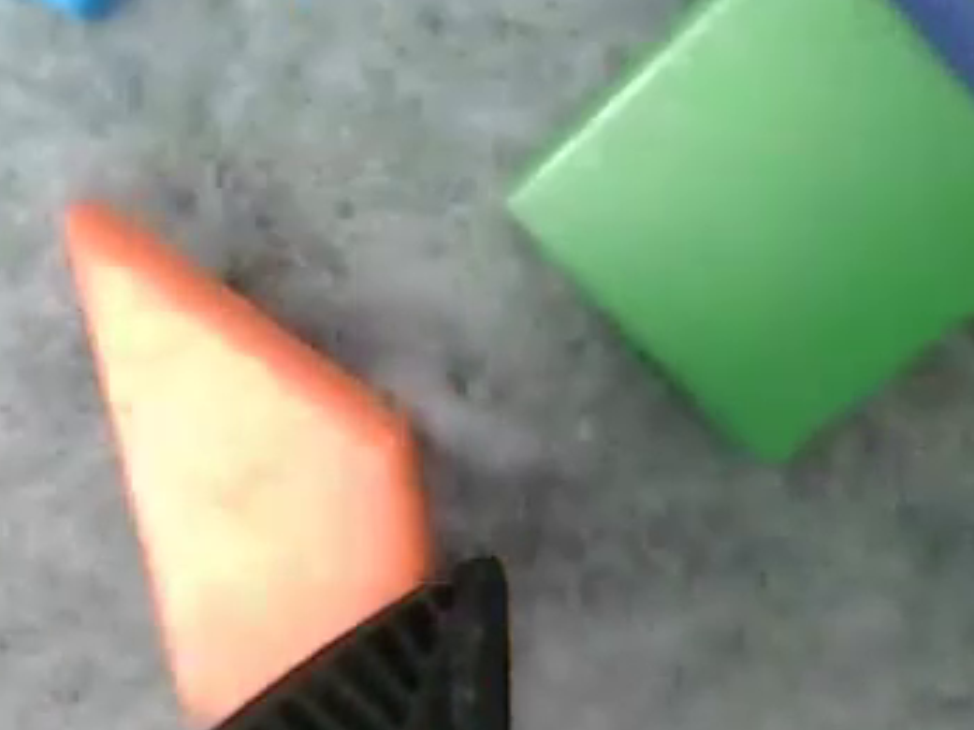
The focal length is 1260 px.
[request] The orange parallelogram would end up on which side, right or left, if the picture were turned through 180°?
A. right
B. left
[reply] A
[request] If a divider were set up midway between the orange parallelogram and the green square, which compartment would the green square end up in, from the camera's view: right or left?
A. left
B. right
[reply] B
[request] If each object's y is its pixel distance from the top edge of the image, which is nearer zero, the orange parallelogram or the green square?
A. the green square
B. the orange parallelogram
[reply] A
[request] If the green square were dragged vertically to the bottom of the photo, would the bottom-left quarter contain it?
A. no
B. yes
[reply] A
